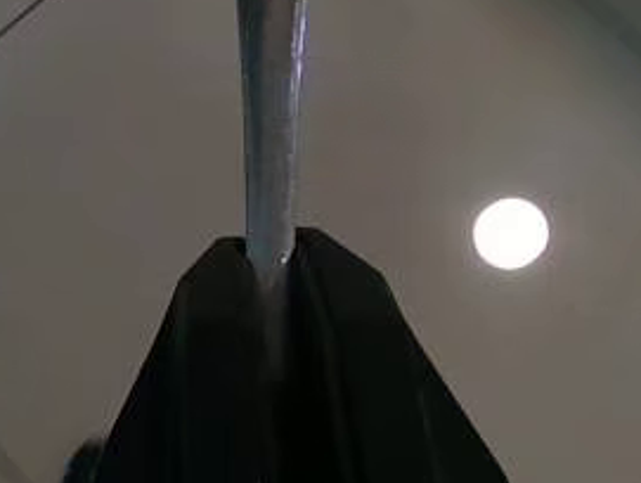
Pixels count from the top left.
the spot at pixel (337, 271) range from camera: 9.6 cm.
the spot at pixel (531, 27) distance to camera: 88.4 cm.
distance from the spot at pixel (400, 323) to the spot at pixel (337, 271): 0.8 cm.
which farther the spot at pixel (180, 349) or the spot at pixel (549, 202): The spot at pixel (549, 202).
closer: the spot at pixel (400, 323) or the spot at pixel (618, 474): The spot at pixel (400, 323).
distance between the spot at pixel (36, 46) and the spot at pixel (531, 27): 43.5 cm.
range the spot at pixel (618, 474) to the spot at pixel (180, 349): 74.8 cm.
